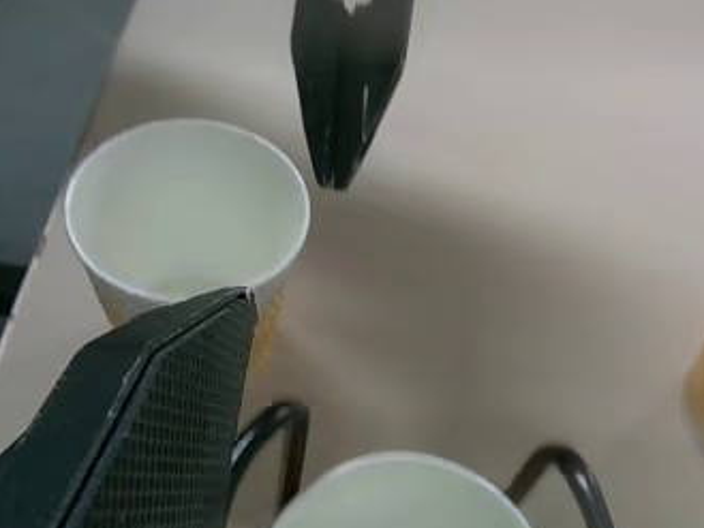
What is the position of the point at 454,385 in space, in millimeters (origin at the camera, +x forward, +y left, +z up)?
(334, -41, -48)

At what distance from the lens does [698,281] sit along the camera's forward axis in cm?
37.8

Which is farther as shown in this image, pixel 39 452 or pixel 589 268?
pixel 589 268

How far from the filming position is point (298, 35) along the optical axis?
0.238 m

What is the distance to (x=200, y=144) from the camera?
0.291 m

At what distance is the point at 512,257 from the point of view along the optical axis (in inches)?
14.72

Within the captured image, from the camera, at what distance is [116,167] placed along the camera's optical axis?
284mm

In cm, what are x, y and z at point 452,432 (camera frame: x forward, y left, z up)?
(32.2, -3.9, -6.4)

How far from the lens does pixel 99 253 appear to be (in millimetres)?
281

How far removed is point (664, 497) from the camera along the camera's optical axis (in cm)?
31.8

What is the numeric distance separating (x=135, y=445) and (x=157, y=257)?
23.6 cm

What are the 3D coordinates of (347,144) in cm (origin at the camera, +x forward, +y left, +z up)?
(24.2, 0.0, 3.4)

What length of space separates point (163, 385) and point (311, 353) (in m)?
0.258

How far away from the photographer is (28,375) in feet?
1.072

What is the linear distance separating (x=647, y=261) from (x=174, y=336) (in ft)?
1.101

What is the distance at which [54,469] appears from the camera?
68mm

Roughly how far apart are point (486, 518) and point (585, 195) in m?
0.222

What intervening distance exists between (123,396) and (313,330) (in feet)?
0.879

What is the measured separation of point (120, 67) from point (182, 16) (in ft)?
0.154
